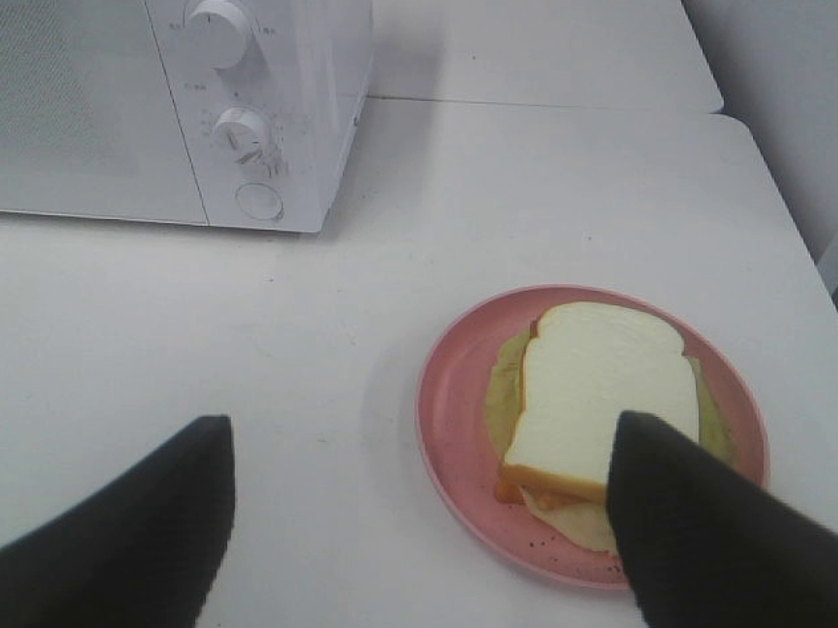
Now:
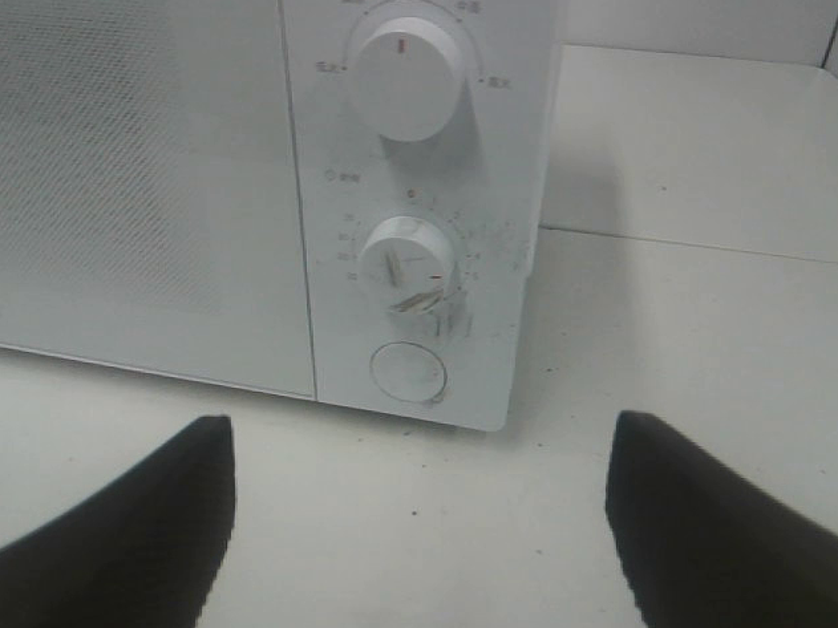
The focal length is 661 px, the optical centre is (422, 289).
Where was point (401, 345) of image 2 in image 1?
[251, 185]
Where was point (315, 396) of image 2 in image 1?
[207, 222]
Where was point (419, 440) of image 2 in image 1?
[276, 243]
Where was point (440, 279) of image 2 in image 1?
[258, 143]
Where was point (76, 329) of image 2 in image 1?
[47, 193]
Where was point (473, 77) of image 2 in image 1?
[255, 29]
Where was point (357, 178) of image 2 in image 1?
[204, 87]
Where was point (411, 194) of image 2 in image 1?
[236, 95]
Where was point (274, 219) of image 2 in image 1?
[160, 114]
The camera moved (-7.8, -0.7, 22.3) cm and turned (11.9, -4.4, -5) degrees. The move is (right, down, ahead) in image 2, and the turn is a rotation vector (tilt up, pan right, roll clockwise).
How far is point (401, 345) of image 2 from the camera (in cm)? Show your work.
In image 1: (251, 185)
Lens distortion: small
With the camera's turn undone = (251, 185) rotated by (-11.9, 4.4, 5) degrees = (310, 312)
Disparity in x = 310 − 401 = -91 px
Pixels from centre = 310 − 422 = -112 px
Depth = (focal length × move right − pixels from centre × move ahead) ÷ disparity = (661 × (-7.8) − (-112) × 22.3) ÷ (-91) = (-5155.8 − (-2497.6)) ÷ (-91) = -2658.2 ÷ (-91) = 29.2 cm
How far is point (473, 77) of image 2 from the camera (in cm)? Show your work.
In image 1: (255, 29)
Lens distortion: small
With the camera's turn undone = (255, 29) rotated by (-11.9, 4.4, 5) degrees = (332, 170)
Disparity in x = 332 − 473 = -141 px
Pixels from centre = 332 − 422 = -90 px
Depth = (focal length × move right − pixels from centre × move ahead) ÷ disparity = (661 × (-7.8) − (-90) × 22.3) ÷ (-141) = (-5155.8 − (-2007)) ÷ (-141) = -3148.8 ÷ (-141) = 22.3 cm
